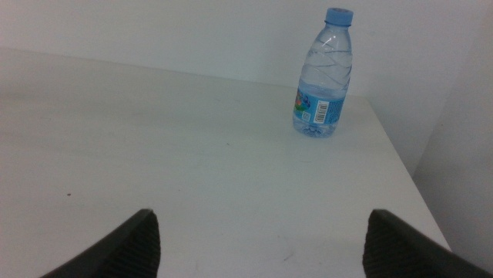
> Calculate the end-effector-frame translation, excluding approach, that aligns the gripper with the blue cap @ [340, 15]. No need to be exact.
Right 104 millimeters / up 63 millimeters.
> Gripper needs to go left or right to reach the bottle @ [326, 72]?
Right.
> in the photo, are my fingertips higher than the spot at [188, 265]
Yes.
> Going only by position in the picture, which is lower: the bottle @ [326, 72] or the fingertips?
The fingertips.
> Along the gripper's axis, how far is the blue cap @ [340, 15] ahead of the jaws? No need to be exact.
345 millimeters.
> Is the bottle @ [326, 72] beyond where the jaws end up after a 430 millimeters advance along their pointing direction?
No.
